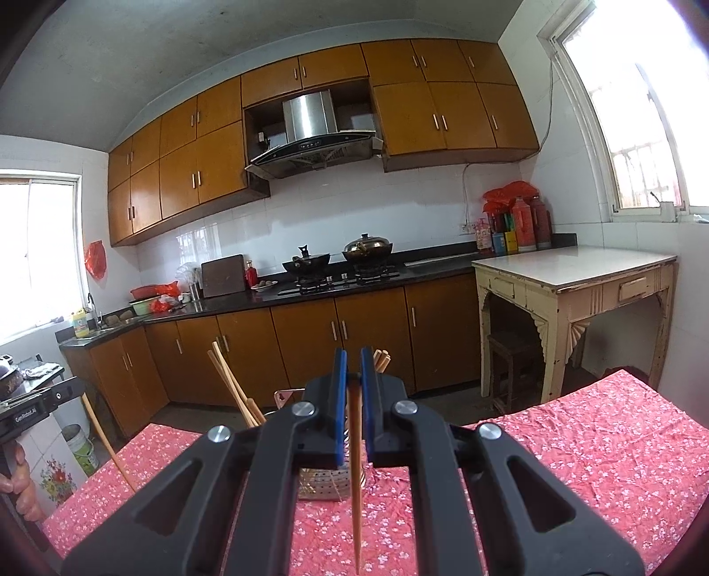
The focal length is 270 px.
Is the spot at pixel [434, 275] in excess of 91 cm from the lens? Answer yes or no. Yes.
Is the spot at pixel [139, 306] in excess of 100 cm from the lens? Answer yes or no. Yes.
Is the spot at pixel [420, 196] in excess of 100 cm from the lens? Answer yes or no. Yes.
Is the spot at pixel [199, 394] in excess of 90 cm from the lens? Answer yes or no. Yes.
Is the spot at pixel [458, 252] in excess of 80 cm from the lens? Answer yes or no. Yes.
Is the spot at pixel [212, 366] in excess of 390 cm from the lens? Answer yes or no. No.
